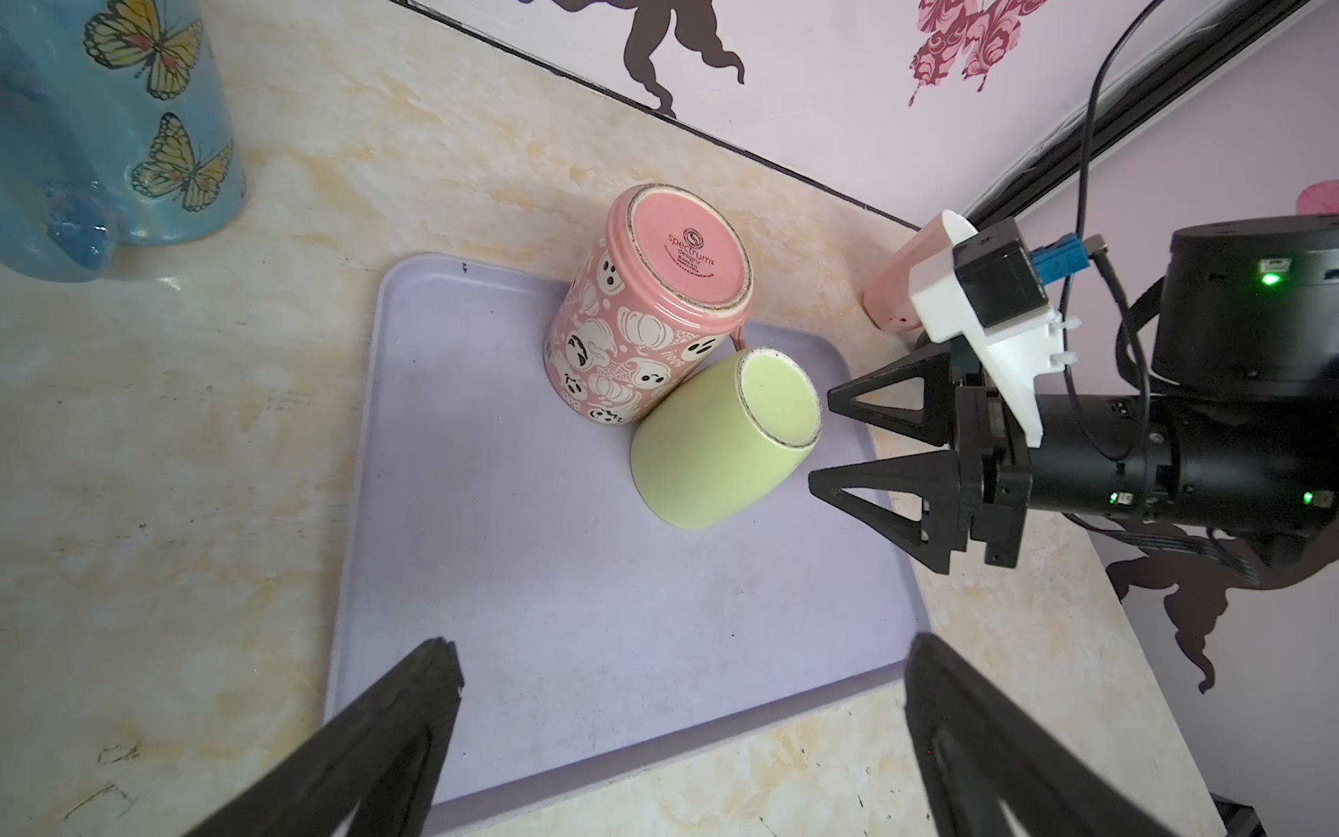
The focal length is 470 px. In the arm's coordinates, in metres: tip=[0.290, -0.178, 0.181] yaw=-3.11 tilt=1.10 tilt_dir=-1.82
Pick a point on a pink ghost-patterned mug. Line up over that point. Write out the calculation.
Pink ghost-patterned mug: pixel (646, 310)
Spot straight below the gripper: (508, 691)
Offset right in the image ≈ 0.013 m
Offset up in the image ≈ 0.139 m
Image right, in the arm's axes = (cos(yaw), sin(yaw)) = (cos(-3.11), sin(-3.11)) = (-1.000, -0.032)
Image up, in the arm's axes = (-sin(yaw), cos(yaw)) = (0.032, -1.000)
Move = offset right × image right + offset up × image up = 0.013 × (-1.000, -0.032) + 0.139 × (0.032, -1.000) = (-0.009, -0.139) m
Target = tip + move = (0.290, -0.178) + (-0.009, -0.139) = (0.281, -0.317) m
Distance to move = √((-0.009)² + (-0.139)²) = 0.139 m
Lined up before moving (within 0.02 m)? 0.139 ≥ 0.02, so no
